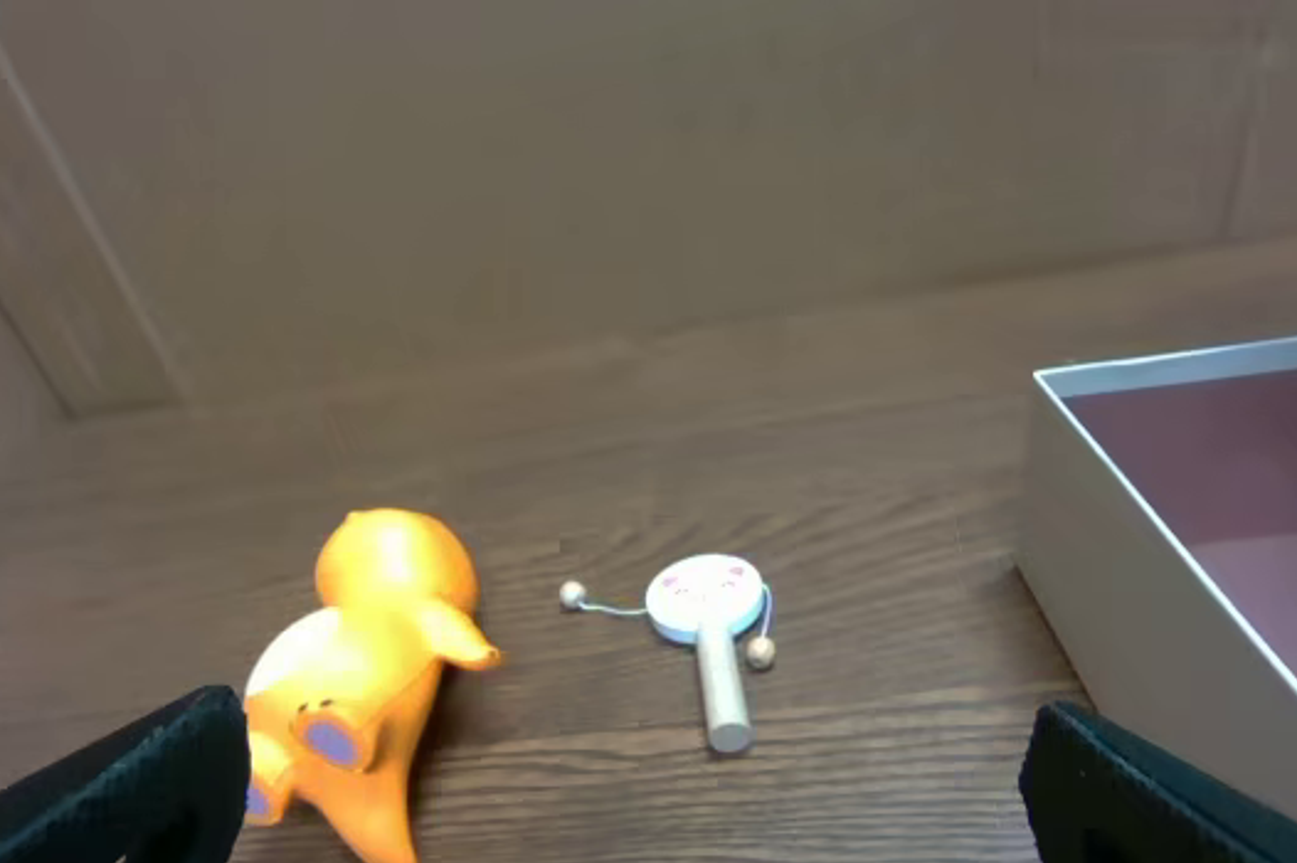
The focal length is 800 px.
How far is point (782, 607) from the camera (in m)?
0.34
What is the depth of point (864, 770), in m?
0.27
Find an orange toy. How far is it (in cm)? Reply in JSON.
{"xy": [339, 694], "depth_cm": 24.2}
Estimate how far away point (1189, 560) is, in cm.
20.1
